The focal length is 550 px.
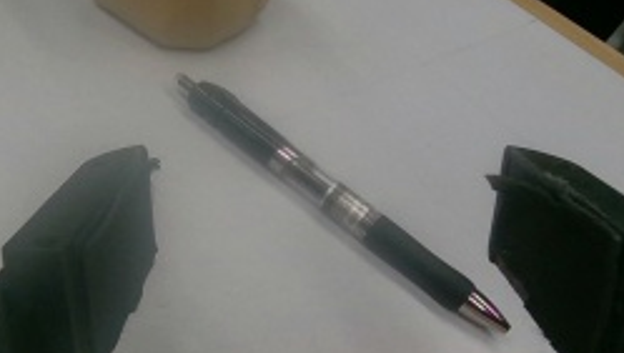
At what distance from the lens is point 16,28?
0.692 ft

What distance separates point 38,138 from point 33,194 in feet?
0.080

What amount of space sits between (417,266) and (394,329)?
0.074 feet

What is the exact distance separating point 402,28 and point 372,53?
4.3cm

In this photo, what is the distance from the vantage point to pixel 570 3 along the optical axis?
156.6 centimetres

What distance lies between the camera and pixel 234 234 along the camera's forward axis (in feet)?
0.583

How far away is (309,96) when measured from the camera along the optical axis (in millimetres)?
244

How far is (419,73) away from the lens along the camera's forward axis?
29.0 cm

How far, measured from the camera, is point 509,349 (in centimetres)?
18.3

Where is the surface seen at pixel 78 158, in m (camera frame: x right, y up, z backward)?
(-0.078, 0.006, -0.177)

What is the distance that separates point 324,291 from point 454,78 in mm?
169

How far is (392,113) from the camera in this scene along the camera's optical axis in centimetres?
25.4

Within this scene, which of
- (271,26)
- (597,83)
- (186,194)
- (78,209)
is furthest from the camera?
(597,83)

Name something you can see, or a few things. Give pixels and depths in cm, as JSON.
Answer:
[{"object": "black ballpoint pen", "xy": [339, 206], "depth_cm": 19.2}]

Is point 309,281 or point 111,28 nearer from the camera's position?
point 309,281

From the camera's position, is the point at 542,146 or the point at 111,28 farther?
the point at 542,146

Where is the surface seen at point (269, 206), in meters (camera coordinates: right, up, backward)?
(-0.015, -0.010, -0.191)

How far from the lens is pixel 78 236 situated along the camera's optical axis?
2.66 inches
